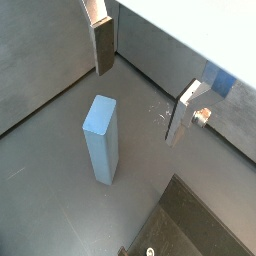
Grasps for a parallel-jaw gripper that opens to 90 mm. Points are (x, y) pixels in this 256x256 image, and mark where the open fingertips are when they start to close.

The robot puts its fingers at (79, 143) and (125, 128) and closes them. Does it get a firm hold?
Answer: Yes

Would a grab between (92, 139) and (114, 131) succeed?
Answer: No

